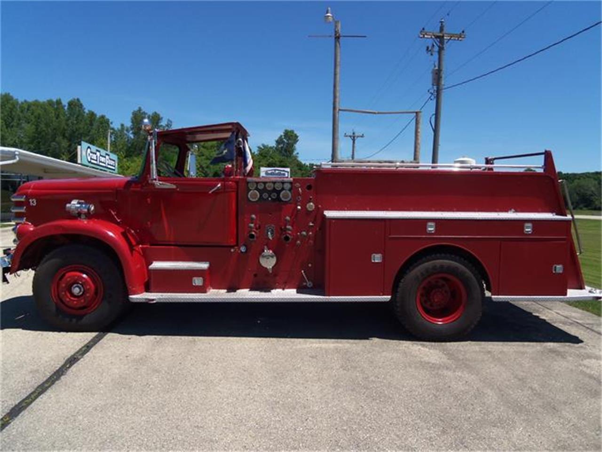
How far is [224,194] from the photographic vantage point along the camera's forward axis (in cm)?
502

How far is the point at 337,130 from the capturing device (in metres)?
15.0

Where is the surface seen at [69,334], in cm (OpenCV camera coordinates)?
(-257, 121, 489)

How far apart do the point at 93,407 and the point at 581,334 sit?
17.7 ft

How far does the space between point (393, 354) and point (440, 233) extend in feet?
4.59

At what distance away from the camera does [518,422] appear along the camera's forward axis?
3.28m

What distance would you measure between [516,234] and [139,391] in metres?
4.08

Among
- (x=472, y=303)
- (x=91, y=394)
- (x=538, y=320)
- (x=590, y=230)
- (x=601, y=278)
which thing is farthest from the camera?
(x=590, y=230)

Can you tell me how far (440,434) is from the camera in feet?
10.1

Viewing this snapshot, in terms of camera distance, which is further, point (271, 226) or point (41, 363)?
point (271, 226)

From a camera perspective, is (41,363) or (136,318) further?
(136,318)

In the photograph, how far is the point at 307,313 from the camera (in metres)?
5.95

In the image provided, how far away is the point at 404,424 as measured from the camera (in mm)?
3178

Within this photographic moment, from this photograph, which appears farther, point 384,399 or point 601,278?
point 601,278

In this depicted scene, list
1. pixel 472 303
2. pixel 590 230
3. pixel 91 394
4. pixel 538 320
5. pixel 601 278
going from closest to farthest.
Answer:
pixel 91 394, pixel 472 303, pixel 538 320, pixel 601 278, pixel 590 230

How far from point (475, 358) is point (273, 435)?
2.48 meters

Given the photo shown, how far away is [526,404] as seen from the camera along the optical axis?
356 centimetres

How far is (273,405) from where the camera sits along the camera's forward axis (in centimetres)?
341

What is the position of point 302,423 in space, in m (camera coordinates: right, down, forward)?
(0.01, 1.42, 3.17)

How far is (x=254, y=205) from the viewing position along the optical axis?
5.04 meters

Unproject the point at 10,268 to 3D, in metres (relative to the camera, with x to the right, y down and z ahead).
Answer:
(-3.29, 0.48, 4.99)

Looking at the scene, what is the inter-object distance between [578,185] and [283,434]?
87.8m

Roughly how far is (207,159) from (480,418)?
4.13 m
